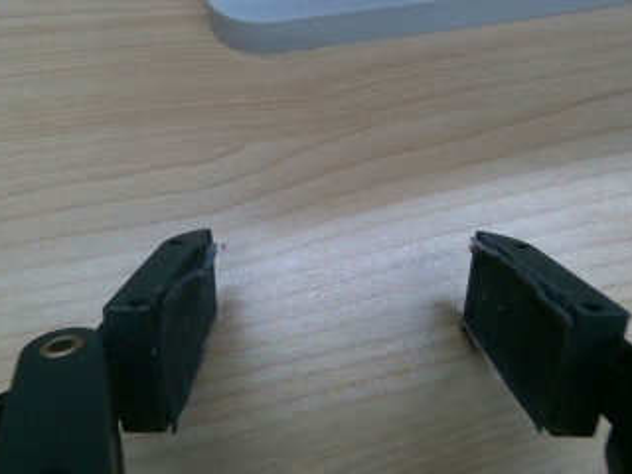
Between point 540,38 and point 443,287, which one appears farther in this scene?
point 540,38

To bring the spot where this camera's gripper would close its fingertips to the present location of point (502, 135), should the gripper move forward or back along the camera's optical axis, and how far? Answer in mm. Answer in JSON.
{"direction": "forward", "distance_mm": 26}

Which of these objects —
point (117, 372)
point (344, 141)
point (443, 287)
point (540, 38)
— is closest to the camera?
point (117, 372)

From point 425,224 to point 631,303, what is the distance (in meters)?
0.055

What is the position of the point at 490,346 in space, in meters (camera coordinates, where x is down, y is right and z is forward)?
(0.021, 0.034, 0.084)

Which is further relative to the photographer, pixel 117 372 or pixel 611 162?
pixel 611 162

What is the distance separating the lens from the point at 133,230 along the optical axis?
0.116 meters

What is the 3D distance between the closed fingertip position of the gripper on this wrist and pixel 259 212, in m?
0.027

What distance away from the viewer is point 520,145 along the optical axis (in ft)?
0.449

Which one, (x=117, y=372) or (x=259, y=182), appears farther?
(x=259, y=182)

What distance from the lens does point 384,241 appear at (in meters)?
0.118

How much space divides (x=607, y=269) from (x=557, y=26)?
10.4 centimetres

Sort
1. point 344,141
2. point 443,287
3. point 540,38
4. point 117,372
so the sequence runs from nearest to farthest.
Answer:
point 117,372, point 443,287, point 344,141, point 540,38

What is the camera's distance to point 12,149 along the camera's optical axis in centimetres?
12.8

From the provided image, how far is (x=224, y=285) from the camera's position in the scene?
109 millimetres

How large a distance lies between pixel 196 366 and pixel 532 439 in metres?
0.075

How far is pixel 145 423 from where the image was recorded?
0.067 meters

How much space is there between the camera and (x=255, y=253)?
0.114 m

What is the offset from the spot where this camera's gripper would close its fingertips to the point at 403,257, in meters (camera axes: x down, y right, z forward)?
(-0.001, 0.017, 0.003)

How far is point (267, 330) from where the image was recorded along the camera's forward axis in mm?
104

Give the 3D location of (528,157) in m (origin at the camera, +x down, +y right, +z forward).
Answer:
(-0.025, 0.066, 0.135)

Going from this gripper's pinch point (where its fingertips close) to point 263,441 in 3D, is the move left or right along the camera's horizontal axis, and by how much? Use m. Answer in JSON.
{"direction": "left", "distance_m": 0.017}

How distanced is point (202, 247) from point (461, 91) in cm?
10.9

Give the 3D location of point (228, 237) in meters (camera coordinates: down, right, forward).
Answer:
(0.000, -0.024, 0.116)

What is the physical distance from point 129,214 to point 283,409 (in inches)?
2.67

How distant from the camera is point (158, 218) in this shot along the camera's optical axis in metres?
0.118

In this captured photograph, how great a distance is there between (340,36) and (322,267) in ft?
0.299
